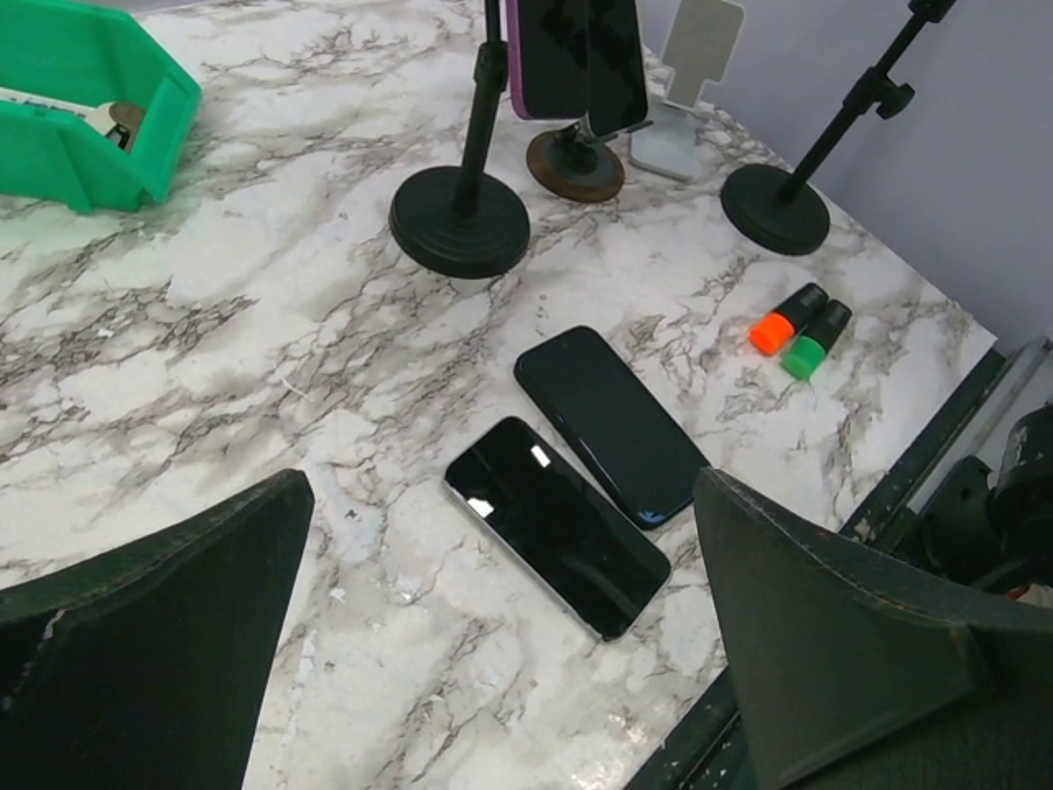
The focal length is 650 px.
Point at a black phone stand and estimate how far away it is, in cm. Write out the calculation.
Location: (568, 160)
Opposite edges: (539, 135), (611, 197)
Apparent size = sqrt((611 - 539)**2 + (197 - 135)**2) = 95 px
Physical size ~ 9.1 cm
Depth = focal length * physical size / apparent size = 650 * 9.1 / 95 = 62.3 cm
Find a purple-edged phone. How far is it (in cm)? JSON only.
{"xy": [547, 28], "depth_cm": 34.4}
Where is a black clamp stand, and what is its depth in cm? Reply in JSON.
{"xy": [769, 201], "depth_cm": 61.9}
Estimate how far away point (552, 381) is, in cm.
45.0
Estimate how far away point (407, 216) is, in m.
0.49
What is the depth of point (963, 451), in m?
0.53
